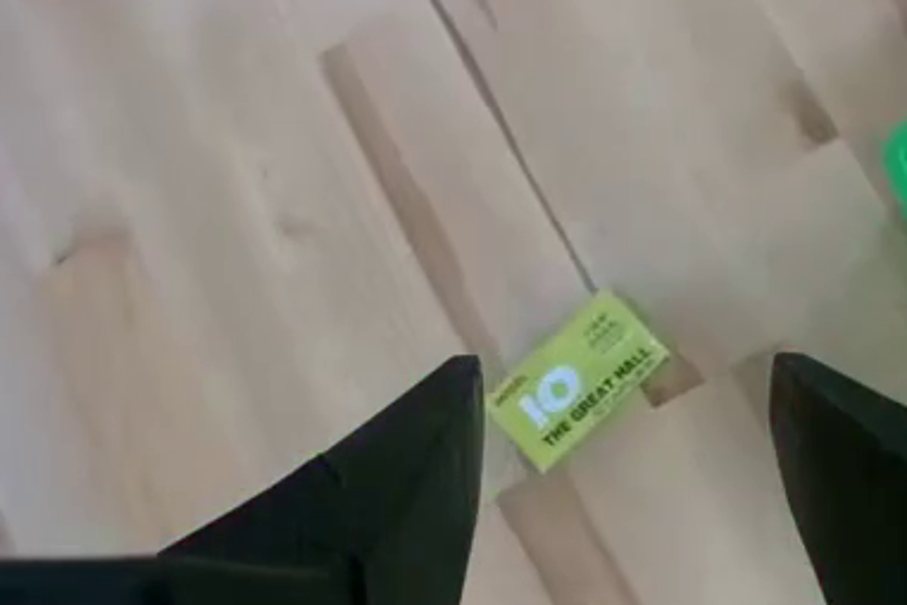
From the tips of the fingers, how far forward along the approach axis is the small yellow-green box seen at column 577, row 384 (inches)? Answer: 4.0 inches
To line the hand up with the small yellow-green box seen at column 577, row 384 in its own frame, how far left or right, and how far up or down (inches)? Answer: 0.4 inches to the left; 2.2 inches down
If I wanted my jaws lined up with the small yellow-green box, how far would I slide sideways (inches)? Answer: 0.4 inches to the left
